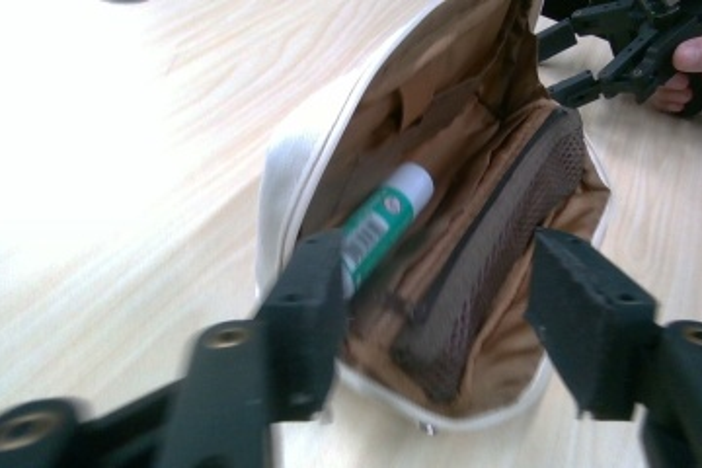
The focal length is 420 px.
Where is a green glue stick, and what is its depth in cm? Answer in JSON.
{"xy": [379, 223], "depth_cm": 20.3}
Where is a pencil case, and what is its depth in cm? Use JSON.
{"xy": [441, 108], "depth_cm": 24.5}
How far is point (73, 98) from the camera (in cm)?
26.0
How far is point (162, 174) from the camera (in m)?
0.236
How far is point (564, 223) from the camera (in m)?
0.242
